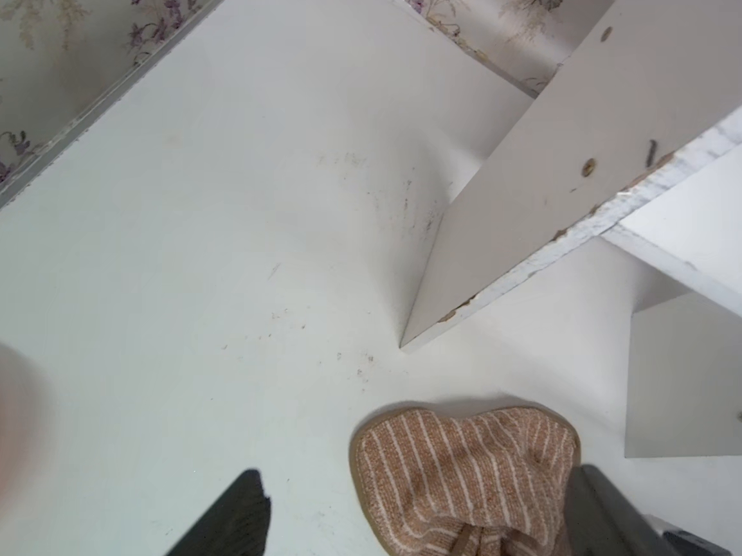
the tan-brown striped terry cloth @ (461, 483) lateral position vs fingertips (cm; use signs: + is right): 3.0
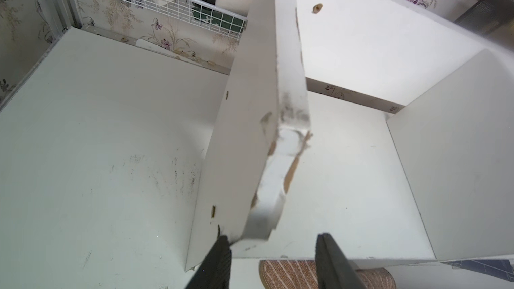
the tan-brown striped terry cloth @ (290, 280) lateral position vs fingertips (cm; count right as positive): 2.1
